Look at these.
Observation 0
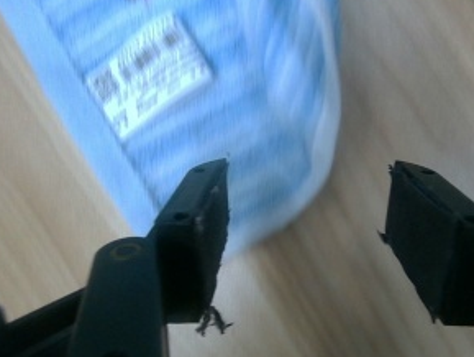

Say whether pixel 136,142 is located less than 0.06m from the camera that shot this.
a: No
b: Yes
a
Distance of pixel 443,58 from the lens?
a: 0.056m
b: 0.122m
b
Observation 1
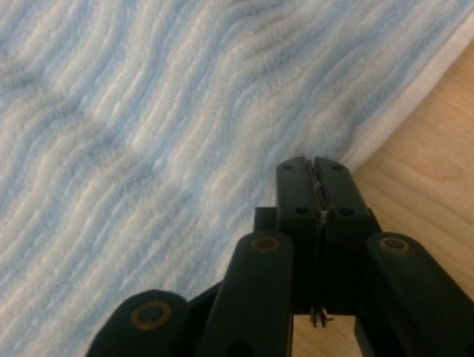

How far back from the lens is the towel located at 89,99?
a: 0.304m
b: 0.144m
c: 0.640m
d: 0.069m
b
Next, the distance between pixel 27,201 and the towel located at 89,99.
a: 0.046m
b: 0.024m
a
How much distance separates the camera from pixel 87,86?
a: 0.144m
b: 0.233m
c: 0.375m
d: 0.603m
a
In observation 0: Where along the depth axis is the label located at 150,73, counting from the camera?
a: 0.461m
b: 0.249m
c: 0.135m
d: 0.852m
c
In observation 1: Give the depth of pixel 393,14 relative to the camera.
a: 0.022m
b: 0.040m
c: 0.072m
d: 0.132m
d
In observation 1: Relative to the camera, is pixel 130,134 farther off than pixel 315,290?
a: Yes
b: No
a
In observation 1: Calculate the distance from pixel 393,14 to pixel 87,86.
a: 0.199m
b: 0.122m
b
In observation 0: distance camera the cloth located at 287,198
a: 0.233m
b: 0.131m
b
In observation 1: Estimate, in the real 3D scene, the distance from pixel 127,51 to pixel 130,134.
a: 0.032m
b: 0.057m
a
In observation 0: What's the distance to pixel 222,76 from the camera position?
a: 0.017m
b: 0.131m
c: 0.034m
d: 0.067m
b
